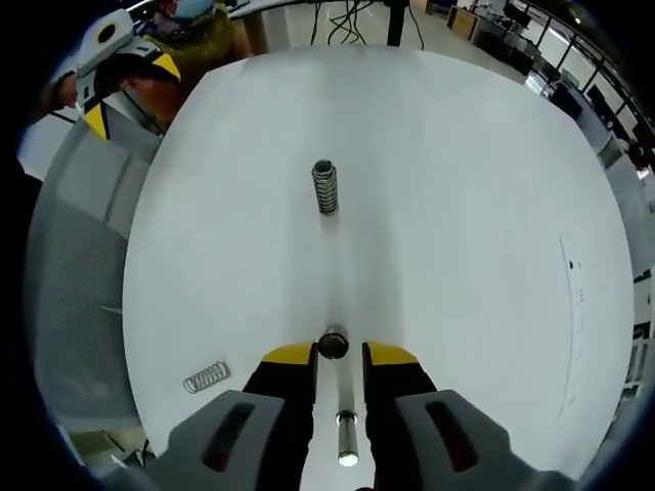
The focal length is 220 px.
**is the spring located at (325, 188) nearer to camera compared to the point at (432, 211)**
Yep.

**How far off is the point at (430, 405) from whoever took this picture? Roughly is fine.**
The depth is 51 mm.

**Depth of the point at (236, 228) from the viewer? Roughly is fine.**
Roughly 181 mm.

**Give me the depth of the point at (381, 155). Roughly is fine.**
About 200 mm from the camera.

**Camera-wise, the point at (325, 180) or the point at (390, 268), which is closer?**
The point at (325, 180) is in front.

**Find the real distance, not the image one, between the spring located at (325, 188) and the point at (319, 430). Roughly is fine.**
Best guess: 189 mm.

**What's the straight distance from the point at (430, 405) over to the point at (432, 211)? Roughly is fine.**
Looks like 166 mm.

